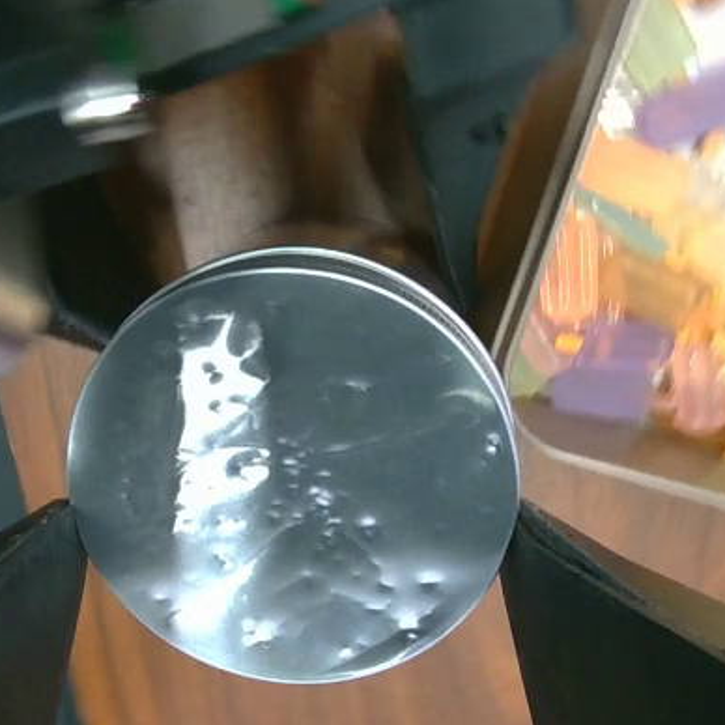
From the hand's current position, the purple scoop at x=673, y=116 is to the right.
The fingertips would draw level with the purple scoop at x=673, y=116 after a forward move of 97mm.
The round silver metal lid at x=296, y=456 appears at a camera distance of 130mm.
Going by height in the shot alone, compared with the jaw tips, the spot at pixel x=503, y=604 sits lower.
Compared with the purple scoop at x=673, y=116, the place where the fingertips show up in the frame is lower.
